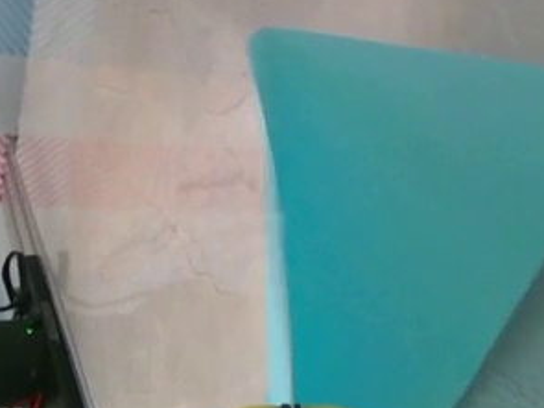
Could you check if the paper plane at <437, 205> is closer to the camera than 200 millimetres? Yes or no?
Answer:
yes
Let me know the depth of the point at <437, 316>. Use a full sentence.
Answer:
From where the picture was taken, the point at <437, 316> is about 143 millimetres away.
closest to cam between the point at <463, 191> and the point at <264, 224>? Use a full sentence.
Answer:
Of the point at <463, 191> and the point at <264, 224>, the lower depth value goes to the point at <463, 191>.
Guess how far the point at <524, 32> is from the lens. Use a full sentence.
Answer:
The camera sees the point at <524, 32> at a depth of 147 millimetres.
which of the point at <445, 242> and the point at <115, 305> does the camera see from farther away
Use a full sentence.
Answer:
Between the point at <115, 305> and the point at <445, 242>, the one that lies farther from the camera is the point at <115, 305>.
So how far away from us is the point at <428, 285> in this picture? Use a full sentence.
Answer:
From the lens, the point at <428, 285> is about 139 millimetres away.
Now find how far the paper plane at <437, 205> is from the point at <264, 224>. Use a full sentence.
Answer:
In the real scene, the point at <264, 224> and the paper plane at <437, 205> are separated by 120 millimetres, point to point.
